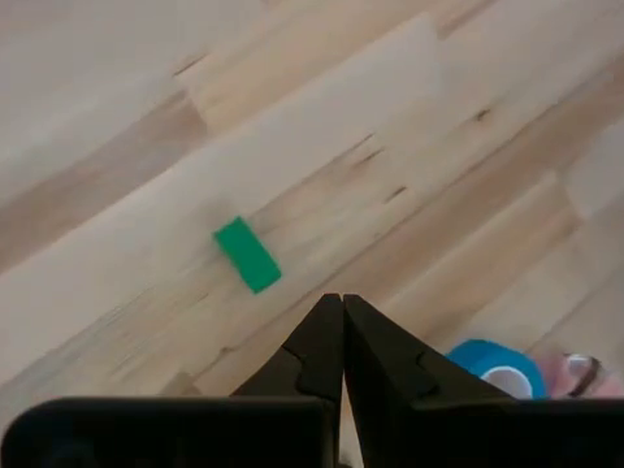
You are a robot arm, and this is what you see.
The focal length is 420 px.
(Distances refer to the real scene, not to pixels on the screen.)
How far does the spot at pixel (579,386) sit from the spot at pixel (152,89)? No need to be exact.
about 33 cm
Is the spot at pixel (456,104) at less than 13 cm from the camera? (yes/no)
no
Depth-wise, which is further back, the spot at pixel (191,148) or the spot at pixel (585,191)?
the spot at pixel (585,191)
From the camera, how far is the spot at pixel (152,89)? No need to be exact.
about 21 cm
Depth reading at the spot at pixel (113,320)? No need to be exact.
about 21 cm
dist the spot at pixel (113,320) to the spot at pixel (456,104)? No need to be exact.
about 23 cm
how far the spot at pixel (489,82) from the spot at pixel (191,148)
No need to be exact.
about 19 cm
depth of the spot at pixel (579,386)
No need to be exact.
about 29 cm
